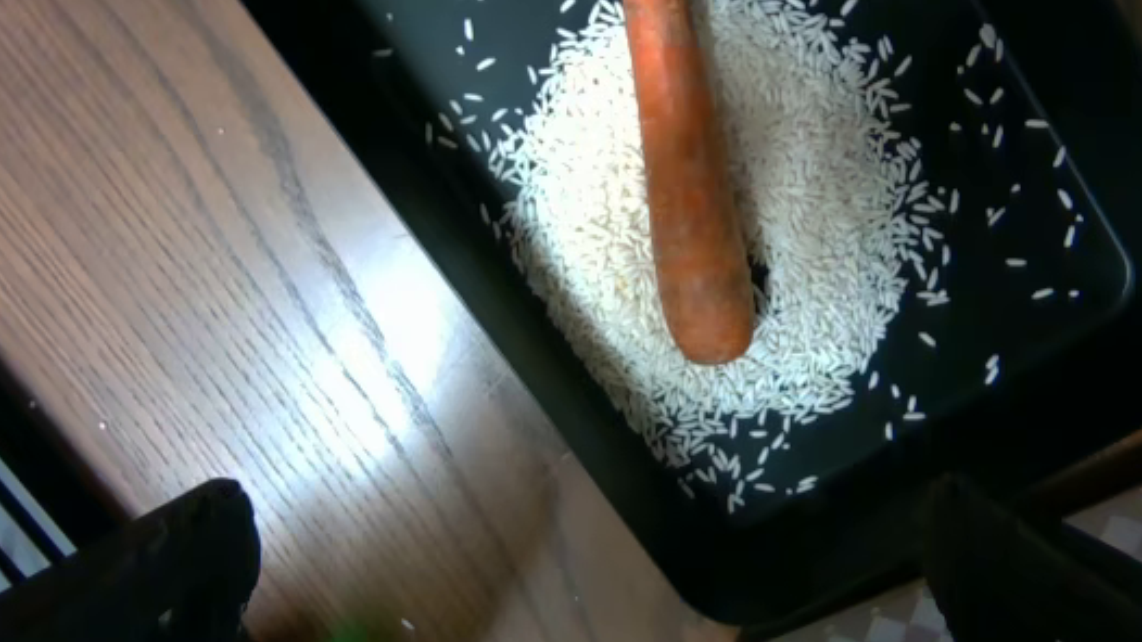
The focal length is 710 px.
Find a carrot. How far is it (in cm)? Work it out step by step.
Pixel: (698, 244)
Endpoints: (643, 144), (721, 134)
Span in pixels = √((721 - 643)² + (144 - 134)²) = 79 px
True span ≈ 2.3 cm
Depth = focal length × true span / span in pixels = 710 × 2.3 / 79 = 20.7 cm
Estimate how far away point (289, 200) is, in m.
0.247
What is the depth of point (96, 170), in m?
0.251
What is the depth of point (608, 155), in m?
0.230
